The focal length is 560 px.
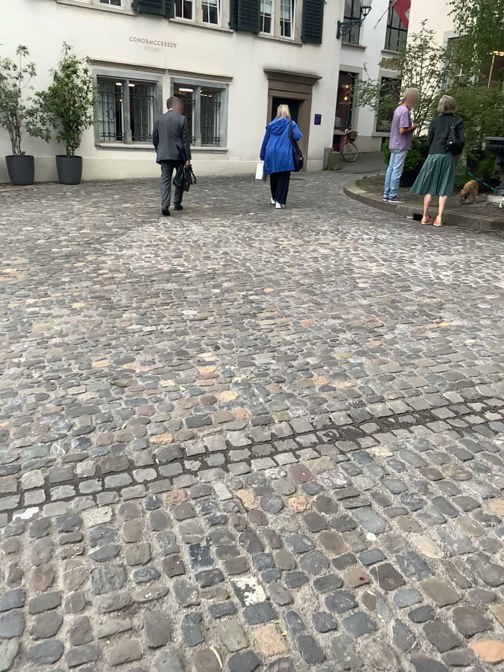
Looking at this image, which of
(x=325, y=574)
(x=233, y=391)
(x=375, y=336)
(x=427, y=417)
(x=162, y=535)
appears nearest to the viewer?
(x=325, y=574)

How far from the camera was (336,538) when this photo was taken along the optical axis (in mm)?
1940

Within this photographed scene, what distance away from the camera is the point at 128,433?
102 inches

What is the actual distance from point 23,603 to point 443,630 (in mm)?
1221

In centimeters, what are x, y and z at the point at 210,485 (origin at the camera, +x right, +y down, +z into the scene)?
(-16, 63, 224)

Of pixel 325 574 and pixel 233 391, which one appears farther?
pixel 233 391

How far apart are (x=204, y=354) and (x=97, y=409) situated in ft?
2.74

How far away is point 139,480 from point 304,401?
99cm

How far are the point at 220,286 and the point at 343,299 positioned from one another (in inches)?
41.7

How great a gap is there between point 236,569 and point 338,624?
367 mm

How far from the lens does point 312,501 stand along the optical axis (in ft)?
7.03

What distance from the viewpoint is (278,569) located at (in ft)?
5.92

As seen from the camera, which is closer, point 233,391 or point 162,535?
point 162,535

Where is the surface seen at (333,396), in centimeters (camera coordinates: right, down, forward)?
(44, 36, 296)

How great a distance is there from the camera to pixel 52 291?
4.59 m

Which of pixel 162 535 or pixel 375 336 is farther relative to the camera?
pixel 375 336

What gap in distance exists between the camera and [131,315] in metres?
4.09

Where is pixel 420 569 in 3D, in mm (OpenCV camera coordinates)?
(540, 769, 1791)

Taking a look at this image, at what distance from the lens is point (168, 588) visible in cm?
173

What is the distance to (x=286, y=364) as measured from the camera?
10.8 ft

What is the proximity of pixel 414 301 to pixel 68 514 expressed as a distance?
3.20 metres

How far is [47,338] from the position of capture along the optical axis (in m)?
3.67

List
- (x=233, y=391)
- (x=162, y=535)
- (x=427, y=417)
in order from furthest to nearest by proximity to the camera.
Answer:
(x=233, y=391) > (x=427, y=417) > (x=162, y=535)
